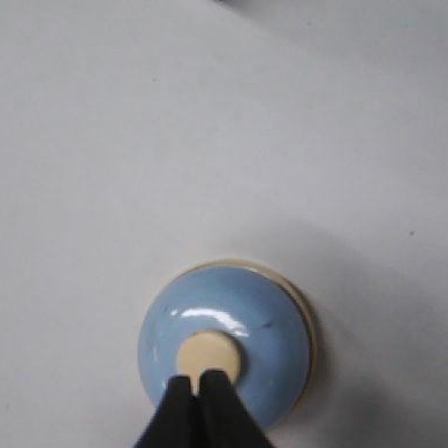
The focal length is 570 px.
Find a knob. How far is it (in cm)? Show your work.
Location: (209, 354)
Edge pixels: (177, 367), (240, 351)
Size in pixels = sqrt((240 - 177)^2 + (367 - 351)^2) = 65 px
Physical size: about 2.0 cm
Depth = focal length * physical size / size in pixels = 570 * 2.0 / 65 = 17.5 cm
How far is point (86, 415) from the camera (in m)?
0.225
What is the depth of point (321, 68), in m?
0.212
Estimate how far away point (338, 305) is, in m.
0.208
